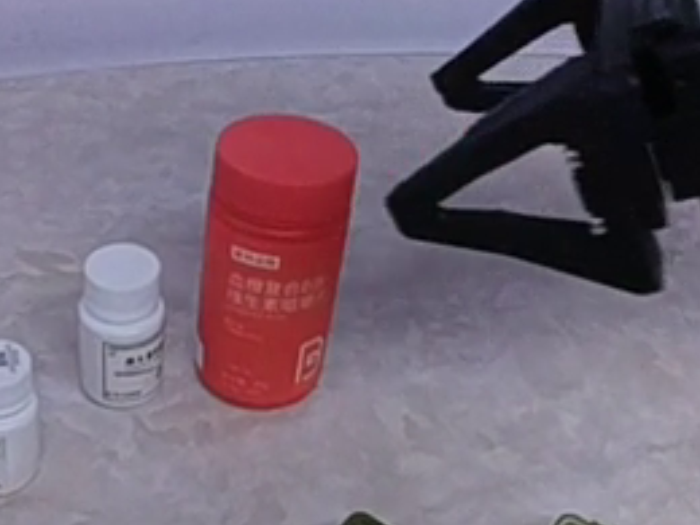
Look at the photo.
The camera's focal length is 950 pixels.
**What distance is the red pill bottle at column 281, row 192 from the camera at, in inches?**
12.2 in

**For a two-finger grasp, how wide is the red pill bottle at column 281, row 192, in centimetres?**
4.9 cm

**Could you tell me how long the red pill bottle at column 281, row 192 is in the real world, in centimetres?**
11.3 cm

